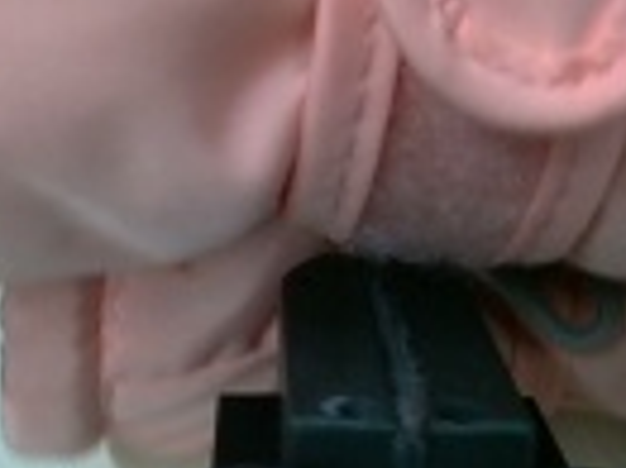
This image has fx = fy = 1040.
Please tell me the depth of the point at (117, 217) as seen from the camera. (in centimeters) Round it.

9 cm

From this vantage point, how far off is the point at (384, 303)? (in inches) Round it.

4 in

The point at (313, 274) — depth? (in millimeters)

98 mm

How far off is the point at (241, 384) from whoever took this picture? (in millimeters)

101 mm

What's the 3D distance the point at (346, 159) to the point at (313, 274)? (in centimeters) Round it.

1 cm

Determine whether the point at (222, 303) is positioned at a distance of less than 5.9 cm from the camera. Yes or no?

no

